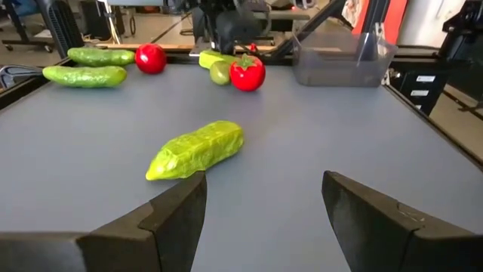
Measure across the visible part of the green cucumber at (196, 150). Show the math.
Real size: about 12.9 cm
Edge pixels: (146, 172), (243, 131)
Size in the image = sqrt((243 - 146)^2 + (172 - 131)^2) = 105 px
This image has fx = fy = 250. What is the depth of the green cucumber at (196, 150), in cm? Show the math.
Distance = focal length * real size / size in the image = 250 * 12.9 / 105 = 30.7 cm
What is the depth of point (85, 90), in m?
0.487
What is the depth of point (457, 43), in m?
0.624
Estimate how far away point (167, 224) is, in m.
0.066
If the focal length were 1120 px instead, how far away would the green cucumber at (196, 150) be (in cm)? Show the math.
Distance = focal length * real size / size in the image = 1120 * 12.9 / 105 = 137.6 cm
